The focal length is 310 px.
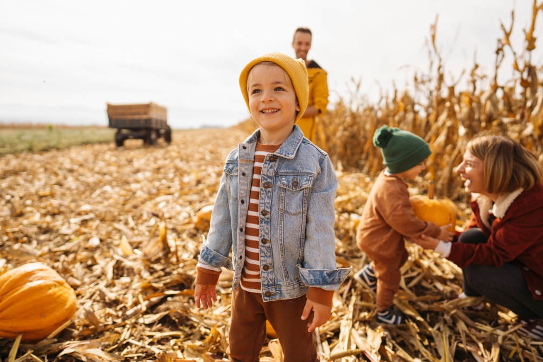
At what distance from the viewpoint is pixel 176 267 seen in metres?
2.88

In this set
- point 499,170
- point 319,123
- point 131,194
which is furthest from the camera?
point 319,123

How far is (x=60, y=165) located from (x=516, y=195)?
8.76m

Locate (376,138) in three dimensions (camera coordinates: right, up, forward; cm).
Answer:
(77, 31, 230)

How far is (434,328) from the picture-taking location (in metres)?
2.22

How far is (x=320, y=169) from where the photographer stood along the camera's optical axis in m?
1.35

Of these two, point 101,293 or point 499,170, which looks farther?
point 101,293

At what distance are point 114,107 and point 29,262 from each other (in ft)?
33.8

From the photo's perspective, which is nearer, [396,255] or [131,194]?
[396,255]

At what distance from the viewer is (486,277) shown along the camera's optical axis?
2180 mm

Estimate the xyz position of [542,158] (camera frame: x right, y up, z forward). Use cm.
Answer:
(260, 22, 299)

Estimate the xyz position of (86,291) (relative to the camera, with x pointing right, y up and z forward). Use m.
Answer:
(-1.53, -0.92, 2.61)

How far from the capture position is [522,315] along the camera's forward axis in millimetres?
2156

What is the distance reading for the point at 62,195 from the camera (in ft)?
17.0

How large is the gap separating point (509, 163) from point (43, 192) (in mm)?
6076

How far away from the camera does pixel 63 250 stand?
3228 mm

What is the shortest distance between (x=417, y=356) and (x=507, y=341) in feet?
2.02

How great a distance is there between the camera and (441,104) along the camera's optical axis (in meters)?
4.72

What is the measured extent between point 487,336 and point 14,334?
10.1 ft

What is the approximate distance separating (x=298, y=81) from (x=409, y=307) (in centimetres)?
197

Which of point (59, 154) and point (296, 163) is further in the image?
point (59, 154)

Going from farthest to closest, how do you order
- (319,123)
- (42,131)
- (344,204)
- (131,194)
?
(42,131), (319,123), (131,194), (344,204)

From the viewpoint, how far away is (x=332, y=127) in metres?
6.92
